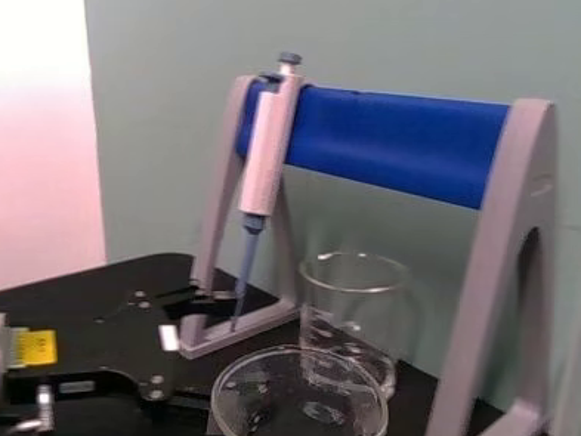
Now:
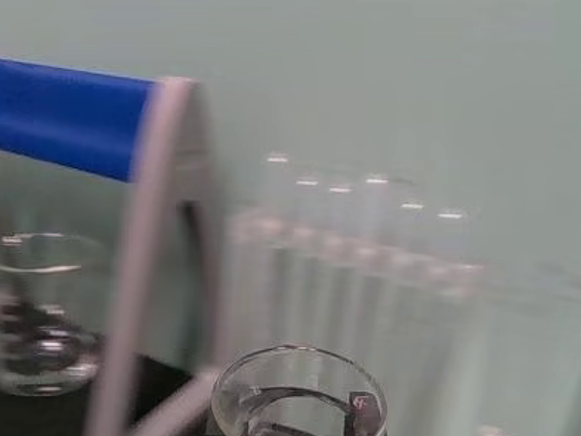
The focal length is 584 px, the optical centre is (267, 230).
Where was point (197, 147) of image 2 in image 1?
[547, 170]
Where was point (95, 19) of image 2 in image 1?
[409, 44]
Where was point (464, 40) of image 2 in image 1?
out of view
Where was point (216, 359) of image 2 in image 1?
[533, 396]
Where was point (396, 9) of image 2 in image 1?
out of view
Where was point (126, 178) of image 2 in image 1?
[468, 203]
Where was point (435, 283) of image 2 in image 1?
out of view
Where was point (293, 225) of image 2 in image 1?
out of view
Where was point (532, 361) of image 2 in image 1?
out of view
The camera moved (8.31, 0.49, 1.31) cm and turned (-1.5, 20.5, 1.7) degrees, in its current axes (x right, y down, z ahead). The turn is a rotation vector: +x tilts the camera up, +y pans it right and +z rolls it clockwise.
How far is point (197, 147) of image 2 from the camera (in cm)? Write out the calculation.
Match in image 1: (547, 170)
Lens distortion: small
With the camera's turn undone = (547, 170) rotated by (1.5, -20.5, -1.7) degrees = (318, 156)
Disparity in x = 318 - 197 = 121 px
Pixels from centre = 318 - 267 = 51 px
Depth = (focal length * move right - pixels from centre * move ahead) / disparity = (584 * 8.31 - 51 * 1.31) / 121 = (4853.04 - 66.81) / 121 = 4786.23 / 121 = 39.6 cm
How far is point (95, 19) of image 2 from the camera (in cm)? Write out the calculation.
Match in image 1: (409, 44)
Lens distortion: small
With the camera's turn undone = (409, 44) rotated by (1.5, -20.5, -1.7) degrees = (192, 30)
Disparity in x = 192 - 95 = 97 px
Pixels from centre = 192 - 267 = -75 px
Depth = (focal length * move right - pixels from centre * move ahead) / disparity = (584 * 8.31 - (-75) * 1.31) / 97 = (4853.04 - (-98.25)) / 97 = 4951.29 / 97 = 51.0 cm
